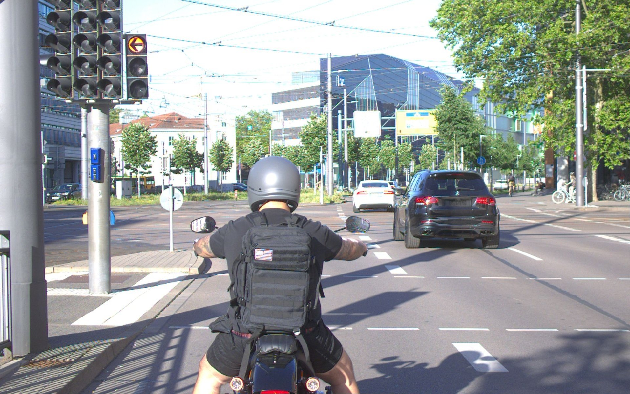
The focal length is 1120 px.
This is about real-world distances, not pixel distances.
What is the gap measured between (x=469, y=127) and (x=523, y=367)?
65985 mm

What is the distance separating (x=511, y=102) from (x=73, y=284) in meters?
55.1

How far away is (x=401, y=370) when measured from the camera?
906 centimetres

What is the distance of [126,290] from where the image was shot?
48.1 feet

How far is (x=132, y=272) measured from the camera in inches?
672

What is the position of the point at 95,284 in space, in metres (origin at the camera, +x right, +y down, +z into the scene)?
(-2.97, 1.24, 15.40)

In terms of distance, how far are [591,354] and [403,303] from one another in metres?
4.08

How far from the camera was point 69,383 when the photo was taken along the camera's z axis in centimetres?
766

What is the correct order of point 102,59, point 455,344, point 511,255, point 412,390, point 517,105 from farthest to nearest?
point 517,105 > point 511,255 > point 102,59 > point 455,344 > point 412,390

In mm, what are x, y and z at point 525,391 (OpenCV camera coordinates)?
(1539, 1427, 8154)

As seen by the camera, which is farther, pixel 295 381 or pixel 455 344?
pixel 455 344

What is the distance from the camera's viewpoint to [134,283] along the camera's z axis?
15491mm

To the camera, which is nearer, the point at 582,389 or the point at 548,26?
the point at 582,389

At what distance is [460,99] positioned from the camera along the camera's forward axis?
244 ft

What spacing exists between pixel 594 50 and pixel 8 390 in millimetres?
55937

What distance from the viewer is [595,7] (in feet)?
205

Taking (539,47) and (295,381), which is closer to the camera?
(295,381)

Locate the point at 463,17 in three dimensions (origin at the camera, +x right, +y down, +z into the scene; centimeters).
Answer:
(898, -1043, 6711)

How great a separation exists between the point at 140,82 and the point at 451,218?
380 inches

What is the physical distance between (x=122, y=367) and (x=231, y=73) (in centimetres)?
3376

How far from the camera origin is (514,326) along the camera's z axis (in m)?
11.7

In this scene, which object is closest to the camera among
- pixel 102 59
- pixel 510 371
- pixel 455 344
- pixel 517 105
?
pixel 510 371

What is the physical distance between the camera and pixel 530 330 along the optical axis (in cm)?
1132
